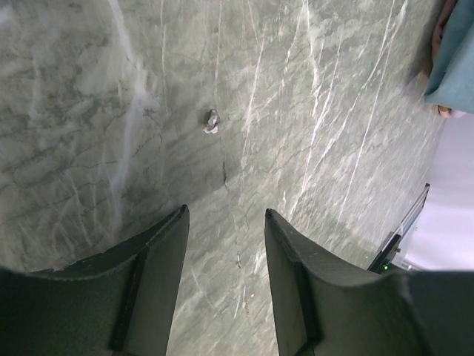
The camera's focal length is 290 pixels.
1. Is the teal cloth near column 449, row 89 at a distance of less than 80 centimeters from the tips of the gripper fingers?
yes
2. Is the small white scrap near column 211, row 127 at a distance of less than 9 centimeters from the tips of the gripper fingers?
yes
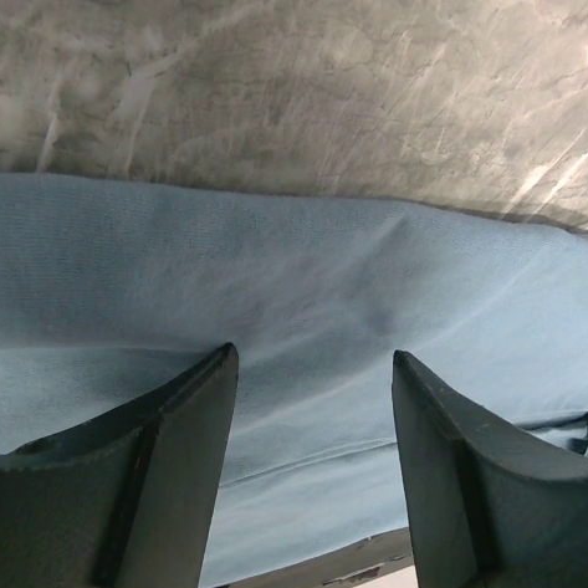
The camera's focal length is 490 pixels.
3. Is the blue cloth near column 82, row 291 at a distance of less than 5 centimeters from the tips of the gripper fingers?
no
